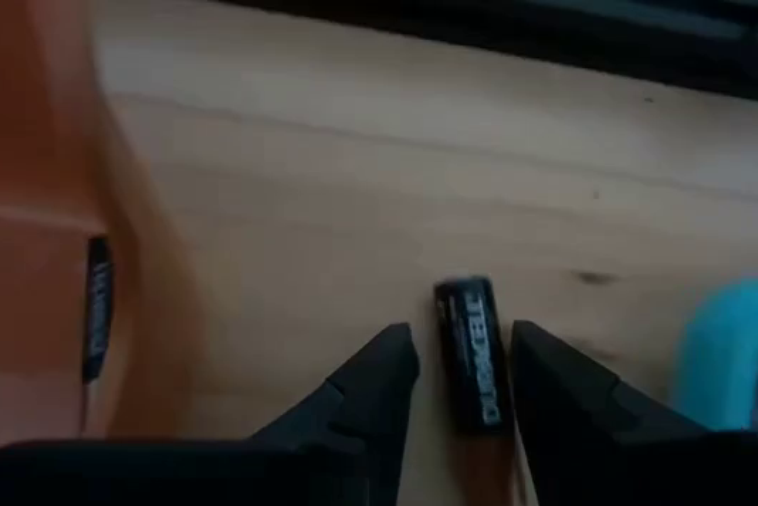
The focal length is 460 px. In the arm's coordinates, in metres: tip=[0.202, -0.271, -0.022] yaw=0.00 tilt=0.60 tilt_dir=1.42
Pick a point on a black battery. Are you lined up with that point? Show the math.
Black battery: at (471, 354)
Where the gripper would land, going straight down: (447, 336)
Offset right in the picture ≈ 0.003 m
Offset up in the picture ≈ -0.005 m
Picture right, in the arm's axes = (cos(yaw), sin(yaw)) = (cos(0.00), sin(0.00)) = (1.000, 0.000)
Picture up, in the arm's axes = (-sin(yaw), cos(yaw)) = (0.000, 1.000)
Move = offset right · picture right + offset up · picture up = 0.003 · (1.000, 0.000) + (-0.005) · (0.000, 1.000) = (0.003, -0.005) m
Goal = tip + move = (0.202, -0.271) + (0.003, -0.005) = (0.205, -0.276) m
Distance to move = √(0.003² + (-0.005)²) = 0.006 m
Lined up (within 0.02 m)? 0.006 < 0.02, so yes
